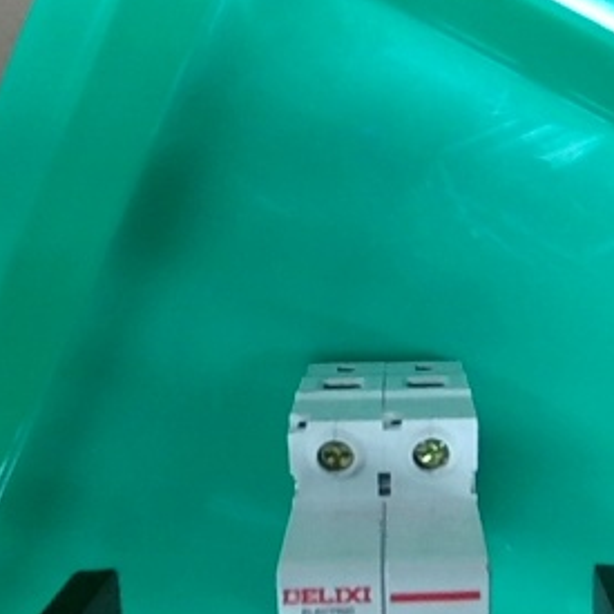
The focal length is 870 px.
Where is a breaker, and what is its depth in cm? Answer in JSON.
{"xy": [387, 595], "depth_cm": 14.3}
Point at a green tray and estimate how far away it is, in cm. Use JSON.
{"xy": [30, 181], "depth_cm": 16.3}
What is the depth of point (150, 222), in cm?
19.2
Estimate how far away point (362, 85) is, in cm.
18.7
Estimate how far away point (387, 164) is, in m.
0.191
